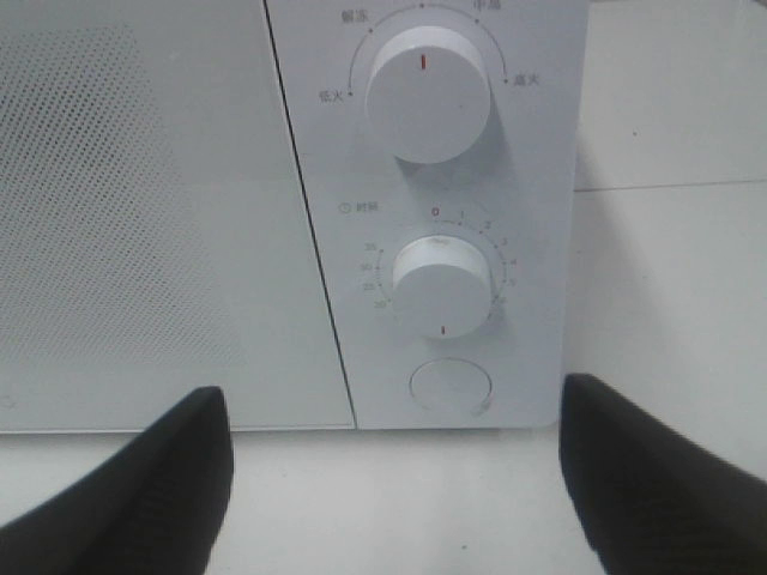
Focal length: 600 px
Can you tell which is nearer the fingertips, the timer knob near (x=442, y=285) or the round door button near (x=450, y=386)?
Answer:
the timer knob
I'm trying to aim at the power knob near (x=428, y=90) — tell me the sideways and up/down shift. Report lengths in cm.
Answer:
1 centimeter right; 6 centimeters up
how far is the power knob near (x=428, y=90) in front of gripper along the direction its pointing
Report lengths in cm.
Answer:
approx. 7 centimeters
